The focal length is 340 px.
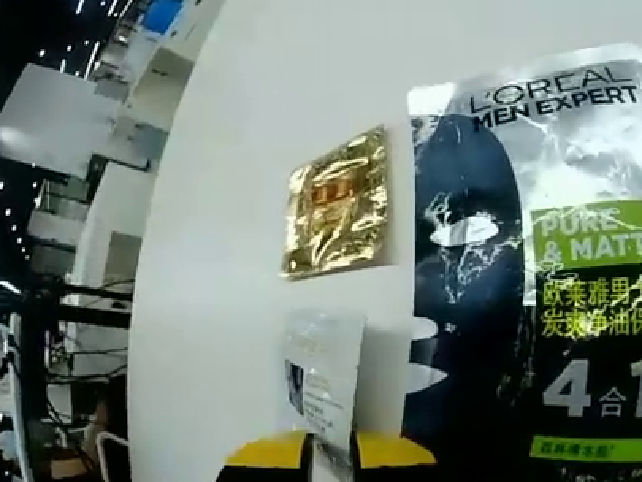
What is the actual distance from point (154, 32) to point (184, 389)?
3018 mm

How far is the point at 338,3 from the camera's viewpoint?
0.708 ft

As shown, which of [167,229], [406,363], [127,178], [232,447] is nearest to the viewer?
[406,363]

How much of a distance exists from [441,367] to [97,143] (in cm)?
463.0

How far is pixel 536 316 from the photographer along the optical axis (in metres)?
0.078

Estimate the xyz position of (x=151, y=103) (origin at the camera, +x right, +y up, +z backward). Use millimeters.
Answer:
(-1707, 1448, -2909)

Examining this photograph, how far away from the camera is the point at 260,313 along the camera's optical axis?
0.178 m

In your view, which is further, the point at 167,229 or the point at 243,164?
the point at 167,229

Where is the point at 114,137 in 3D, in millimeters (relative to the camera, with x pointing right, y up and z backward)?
(-2623, 1420, -3588)

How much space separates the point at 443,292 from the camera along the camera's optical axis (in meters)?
0.104

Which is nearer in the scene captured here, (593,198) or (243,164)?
(593,198)

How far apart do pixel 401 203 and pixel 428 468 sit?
95mm

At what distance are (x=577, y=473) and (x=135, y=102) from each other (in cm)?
372.0

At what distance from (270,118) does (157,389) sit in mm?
268

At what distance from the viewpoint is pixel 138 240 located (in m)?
1.704

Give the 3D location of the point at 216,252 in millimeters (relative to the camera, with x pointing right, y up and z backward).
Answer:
(-76, -7, -237)

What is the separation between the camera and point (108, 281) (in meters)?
1.586

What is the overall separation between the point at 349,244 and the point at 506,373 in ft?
0.270

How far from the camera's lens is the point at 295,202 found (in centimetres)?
18.0

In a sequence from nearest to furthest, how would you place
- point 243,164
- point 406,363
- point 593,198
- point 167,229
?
1. point 593,198
2. point 406,363
3. point 243,164
4. point 167,229

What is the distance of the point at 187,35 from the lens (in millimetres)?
2103

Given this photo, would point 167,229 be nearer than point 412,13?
No

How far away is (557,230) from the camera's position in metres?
0.080
